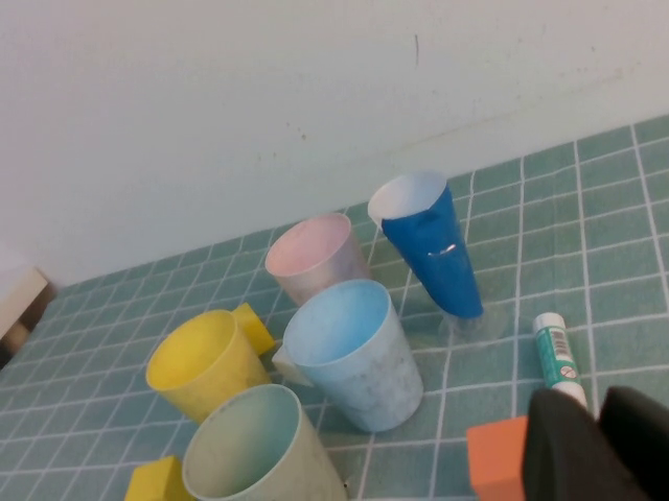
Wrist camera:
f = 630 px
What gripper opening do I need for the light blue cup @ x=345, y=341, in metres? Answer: Something like 0.096 m.
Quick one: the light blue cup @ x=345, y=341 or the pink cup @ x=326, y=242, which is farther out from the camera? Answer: The pink cup is further.
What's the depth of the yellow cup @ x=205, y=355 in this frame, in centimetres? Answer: The camera is 47.6 cm from the yellow cup @ x=205, y=355.
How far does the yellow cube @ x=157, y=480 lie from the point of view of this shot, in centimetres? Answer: 42.5 cm or so.
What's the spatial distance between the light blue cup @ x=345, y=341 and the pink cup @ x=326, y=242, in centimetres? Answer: roughly 10.5 cm
